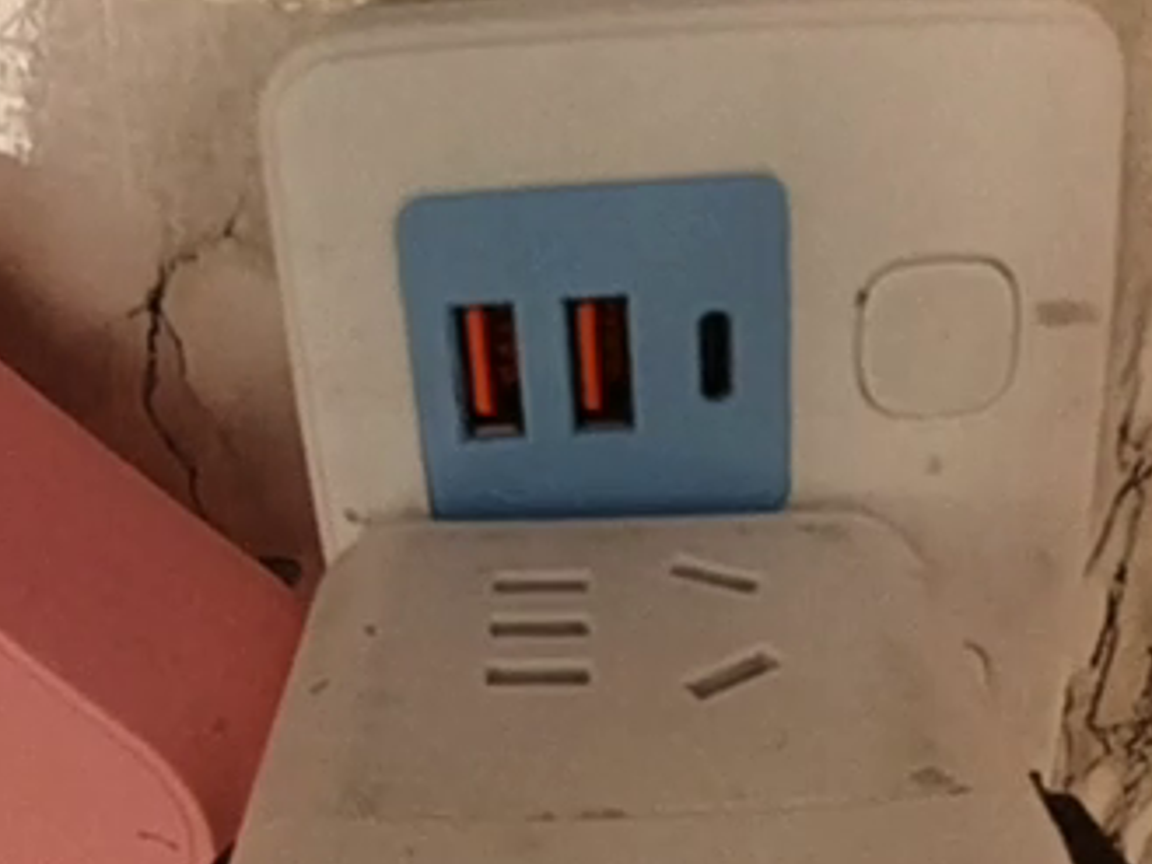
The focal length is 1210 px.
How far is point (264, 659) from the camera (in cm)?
10.8
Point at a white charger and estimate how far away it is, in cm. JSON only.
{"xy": [649, 830], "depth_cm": 6.7}
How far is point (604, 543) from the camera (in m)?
0.096
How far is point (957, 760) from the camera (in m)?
0.071
